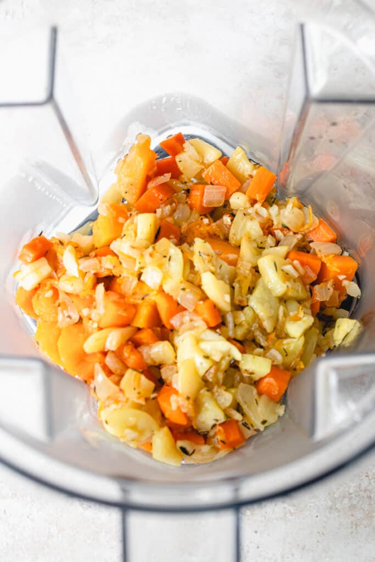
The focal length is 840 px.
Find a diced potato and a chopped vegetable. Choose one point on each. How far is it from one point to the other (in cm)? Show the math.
Diced potato: pixel (128, 424), depth: about 29.5 cm
Chopped vegetable: pixel (221, 178), depth: about 34.8 cm
Gap across the image: about 10.0 cm
Depth gap = 34.8 - 29.5 = 5.3 cm
Straight-line distance = sqrt(gap across the image^2 + depth gap^2) = sqrt(10.0^2 + 5.3^2) = 11.3 cm
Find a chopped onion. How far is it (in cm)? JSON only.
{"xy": [103, 383], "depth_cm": 30.3}
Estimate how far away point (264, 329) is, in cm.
31.4
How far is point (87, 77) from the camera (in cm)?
36.6
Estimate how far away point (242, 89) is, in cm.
37.2
